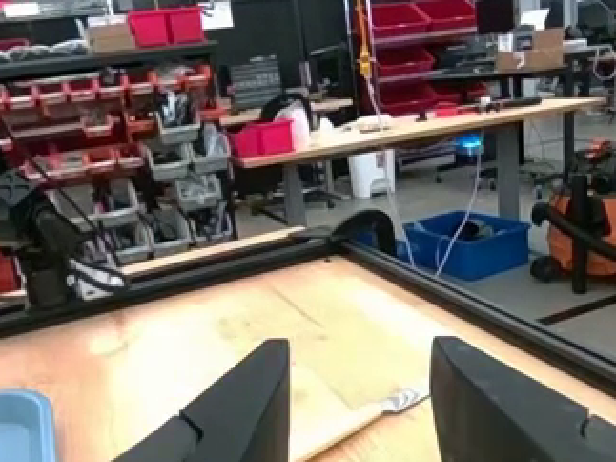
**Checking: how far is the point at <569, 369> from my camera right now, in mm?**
The point at <569, 369> sits about 474 millimeters away.

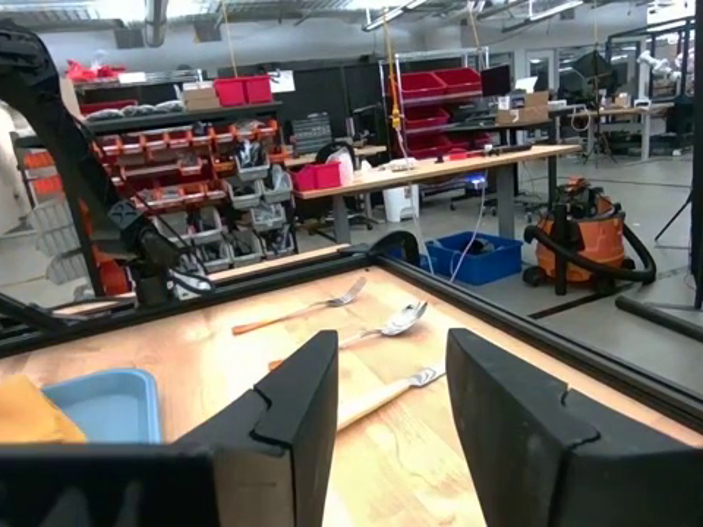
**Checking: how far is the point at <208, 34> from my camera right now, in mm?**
The point at <208, 34> sits about 4771 millimeters away.

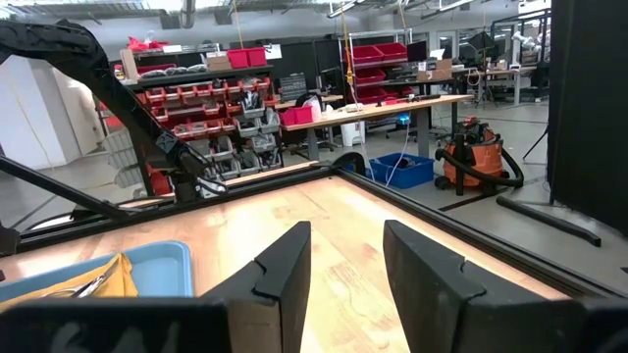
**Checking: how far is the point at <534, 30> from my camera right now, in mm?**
The point at <534, 30> sits about 4686 millimeters away.

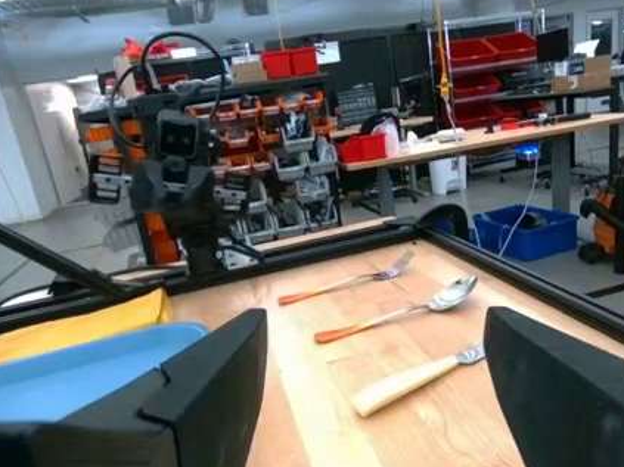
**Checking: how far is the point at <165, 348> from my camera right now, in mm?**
The point at <165, 348> sits about 547 millimeters away.

